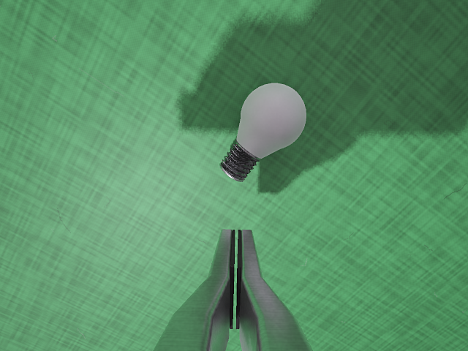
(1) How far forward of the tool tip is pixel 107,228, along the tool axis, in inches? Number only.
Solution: 1.7
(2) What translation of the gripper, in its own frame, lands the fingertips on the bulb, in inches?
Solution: right by 0.4, then up by 1.8, then forward by 0.6
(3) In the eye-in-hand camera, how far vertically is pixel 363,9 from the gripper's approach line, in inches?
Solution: up by 3.6
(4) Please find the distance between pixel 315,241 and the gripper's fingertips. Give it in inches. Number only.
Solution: 2.6
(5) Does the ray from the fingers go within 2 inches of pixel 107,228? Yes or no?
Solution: No.
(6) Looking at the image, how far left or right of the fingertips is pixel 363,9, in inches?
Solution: right by 2.0
